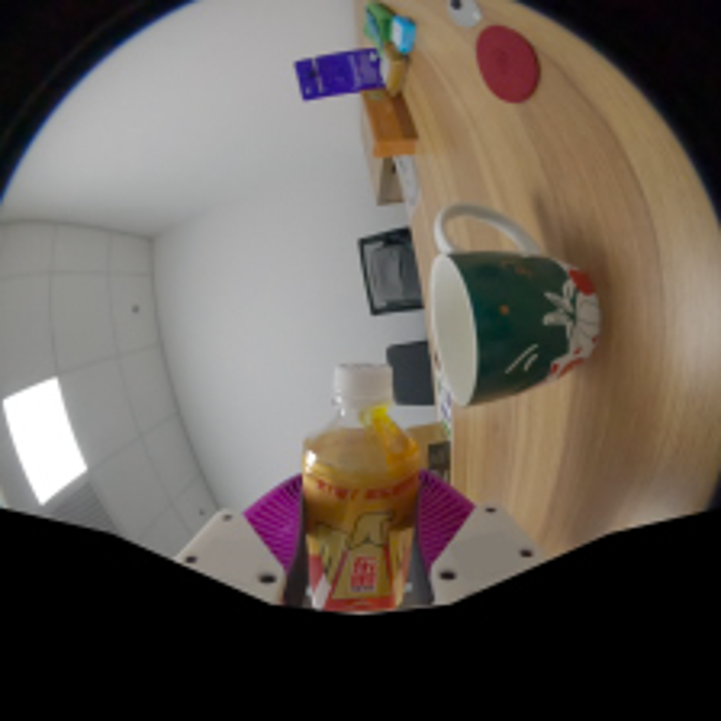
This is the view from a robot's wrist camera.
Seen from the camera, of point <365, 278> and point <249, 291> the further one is point <249, 291>.
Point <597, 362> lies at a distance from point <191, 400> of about 2.36 m.
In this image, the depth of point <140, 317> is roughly 1.62 m.
